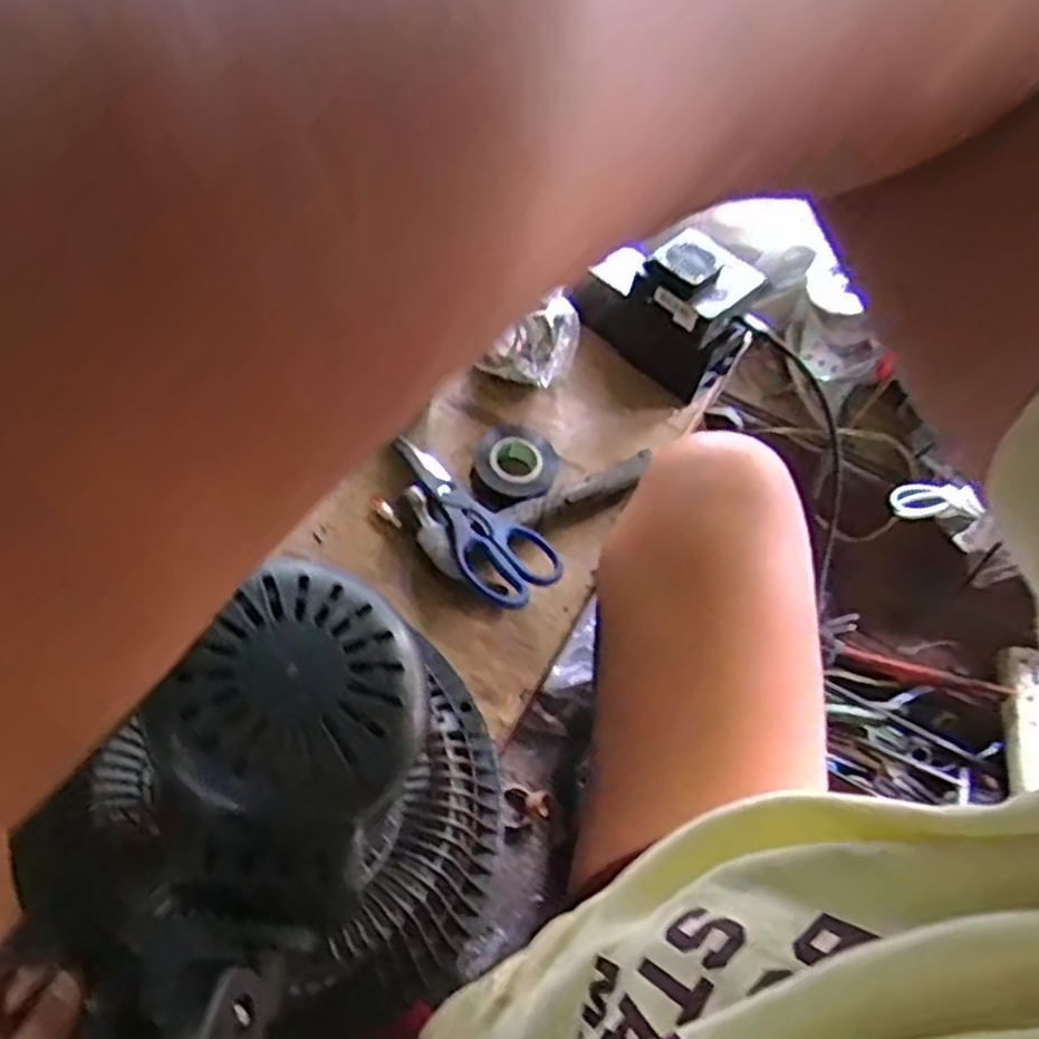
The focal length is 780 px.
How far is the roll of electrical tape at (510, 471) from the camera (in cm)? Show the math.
Edges: (471, 466), (559, 466)
True size ≈ 7.1 cm
Apparent size = 559 - 471 = 88 px
Distance = focal length × true size / apparent size = 780 × 7.1 / 88 = 62.9 cm
